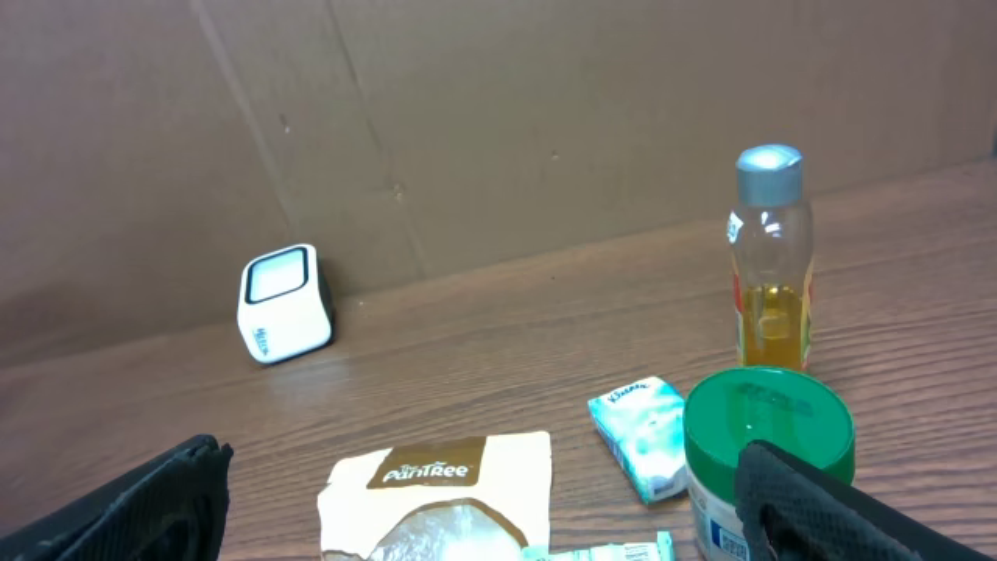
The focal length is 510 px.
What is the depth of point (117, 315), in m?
0.723
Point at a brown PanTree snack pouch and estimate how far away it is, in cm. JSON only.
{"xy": [444, 501], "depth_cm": 28.7}
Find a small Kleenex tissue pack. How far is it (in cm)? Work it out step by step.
Location: (639, 412)
Edges: (627, 386), (674, 495)
Size in pixels = √((674 − 627)² + (495 − 386)²) = 119 px
Physical size ≈ 7.5 cm
Distance from the camera = focal length × physical size / size in pixels = 510 × 7.5 / 119 = 32.1 cm
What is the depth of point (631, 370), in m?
0.392
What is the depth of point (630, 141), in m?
0.565
